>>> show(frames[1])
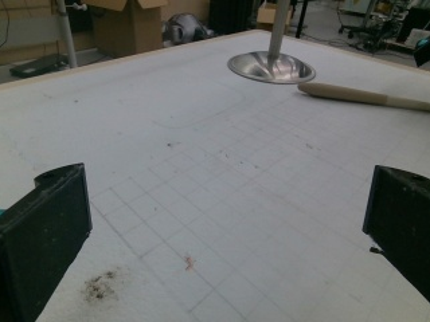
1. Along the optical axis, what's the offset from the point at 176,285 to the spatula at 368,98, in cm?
23.6 centimeters
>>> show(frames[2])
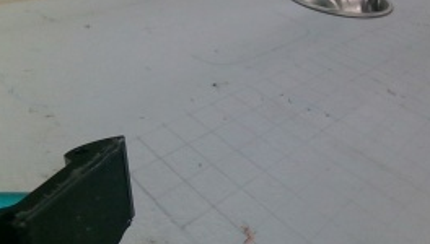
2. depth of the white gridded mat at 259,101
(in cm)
26.5 centimeters
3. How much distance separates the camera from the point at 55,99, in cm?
26.0 centimeters
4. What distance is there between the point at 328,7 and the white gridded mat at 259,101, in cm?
23.8 centimeters
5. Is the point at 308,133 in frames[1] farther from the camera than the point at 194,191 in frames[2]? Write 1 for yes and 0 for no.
1
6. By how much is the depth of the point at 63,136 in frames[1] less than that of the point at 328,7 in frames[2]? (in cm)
13.8 centimeters
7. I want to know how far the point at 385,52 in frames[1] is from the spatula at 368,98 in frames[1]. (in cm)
324.3 centimeters
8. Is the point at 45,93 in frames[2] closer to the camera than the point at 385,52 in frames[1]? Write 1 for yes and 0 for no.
1
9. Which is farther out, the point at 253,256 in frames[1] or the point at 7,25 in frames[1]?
The point at 7,25 in frames[1]
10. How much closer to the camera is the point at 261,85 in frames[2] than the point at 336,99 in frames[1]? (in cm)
13.9 centimeters
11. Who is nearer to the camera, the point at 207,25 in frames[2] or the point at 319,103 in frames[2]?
The point at 319,103 in frames[2]
